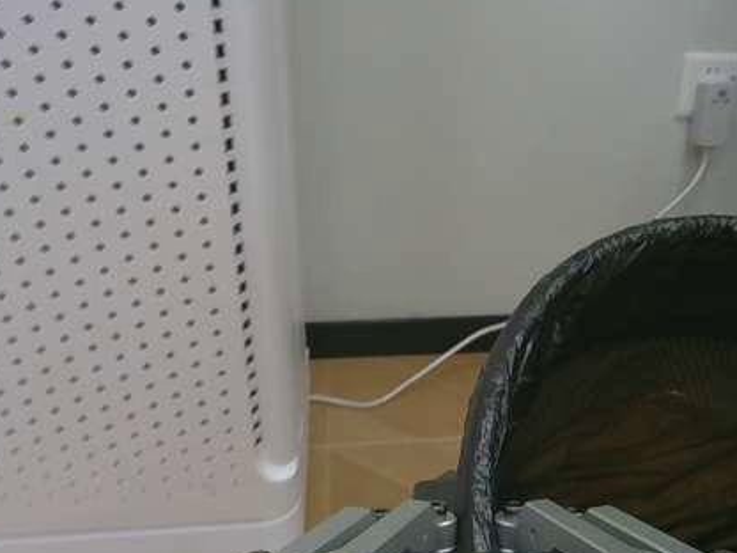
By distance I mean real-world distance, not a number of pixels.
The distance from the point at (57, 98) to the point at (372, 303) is 63.6 centimetres.
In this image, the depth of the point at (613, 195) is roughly 99.0 centimetres.
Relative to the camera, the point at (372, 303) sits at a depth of 103.1 centimetres.
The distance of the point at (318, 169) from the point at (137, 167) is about 51.3 centimetres.
